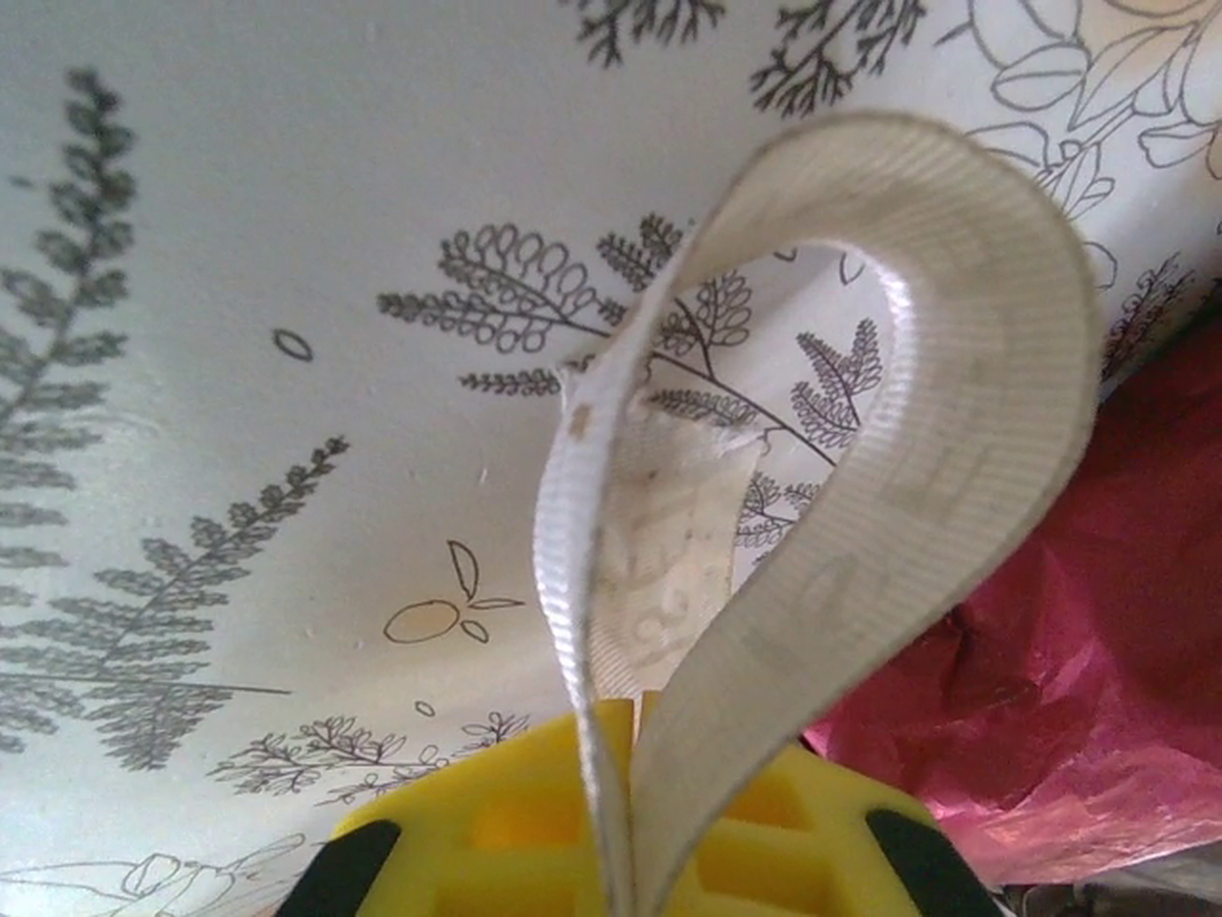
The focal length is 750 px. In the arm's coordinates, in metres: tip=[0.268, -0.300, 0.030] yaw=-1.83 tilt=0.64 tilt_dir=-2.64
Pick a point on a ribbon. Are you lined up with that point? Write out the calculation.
Ribbon: at (955, 383)
Going straight down, the gripper lands at: (603, 678)
Offset right in the picture: about 0.033 m
Offset up in the picture: about 0.047 m
Picture right, in the arm's axes = (cos(yaw), sin(yaw)) = (cos(-1.83), sin(-1.83)) = (-0.256, -0.967)
Picture up, in the arm's axes = (-sin(yaw), cos(yaw)) = (0.967, -0.256)
Move = offset right * picture right + offset up * picture up = 0.033 * (-0.256, -0.967) + 0.047 * (0.967, -0.256) = (0.037, -0.044) m
Target = tip + move = (0.268, -0.300) + (0.037, -0.044) = (0.305, -0.344) m
Length of the move = sqrt(0.037^2 + (-0.044)^2) = 0.057 m
Lined up (within 0.02 m)? 0.057 >= 0.02, so no
